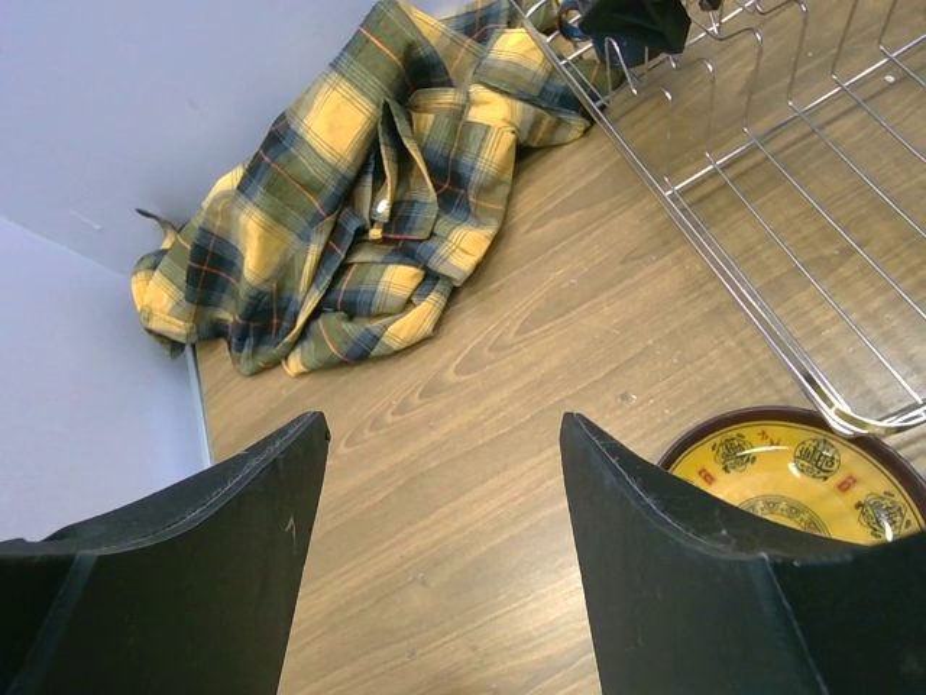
Prompt: If this photo were mirrored left to right, would the part of the yellow plate at (773, 462) end up on the left half?
Response: yes

Prompt: Hit the yellow plate at (773, 462) from its left side, as seen in the image: would it move toward the picture's middle?
Response: no

Prompt: Swinging the camera to the right, is the cloth at (323, 257) lost from view later or earlier than the middle of the current shot?
Response: earlier

